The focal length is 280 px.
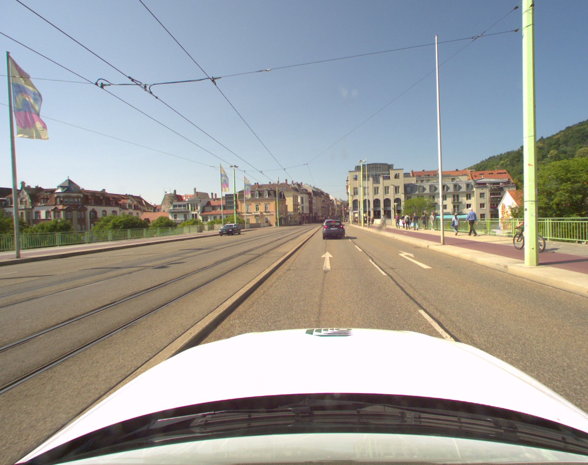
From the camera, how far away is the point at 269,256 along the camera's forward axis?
11518 mm

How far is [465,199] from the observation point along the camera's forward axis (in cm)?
7084

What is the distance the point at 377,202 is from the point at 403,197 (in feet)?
23.4

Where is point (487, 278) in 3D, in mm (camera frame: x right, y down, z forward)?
(4802, 1130, 6553)

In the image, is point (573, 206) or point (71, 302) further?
point (573, 206)

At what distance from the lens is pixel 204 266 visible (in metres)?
9.74

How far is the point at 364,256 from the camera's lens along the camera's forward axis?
37.1 ft

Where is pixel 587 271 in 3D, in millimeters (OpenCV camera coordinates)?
(6662, 878, 5758)

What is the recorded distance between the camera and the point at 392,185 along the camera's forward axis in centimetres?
7482

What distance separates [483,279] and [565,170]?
42.5m

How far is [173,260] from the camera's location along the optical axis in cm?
1197

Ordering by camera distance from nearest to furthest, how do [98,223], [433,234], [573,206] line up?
[433,234], [573,206], [98,223]

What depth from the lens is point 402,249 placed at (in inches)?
534

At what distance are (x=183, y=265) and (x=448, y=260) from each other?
30.1ft

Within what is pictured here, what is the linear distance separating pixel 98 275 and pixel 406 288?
344 inches

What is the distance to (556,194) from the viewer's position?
1480 inches

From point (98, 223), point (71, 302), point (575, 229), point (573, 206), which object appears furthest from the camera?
point (98, 223)

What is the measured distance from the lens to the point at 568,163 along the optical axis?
34038mm

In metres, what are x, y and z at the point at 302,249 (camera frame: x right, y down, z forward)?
(0.50, 0.84, 14.91)

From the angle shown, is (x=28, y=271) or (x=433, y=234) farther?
(x=433, y=234)

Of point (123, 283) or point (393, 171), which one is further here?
point (393, 171)

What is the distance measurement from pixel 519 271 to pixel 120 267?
1211cm

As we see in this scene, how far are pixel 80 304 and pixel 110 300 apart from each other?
433mm
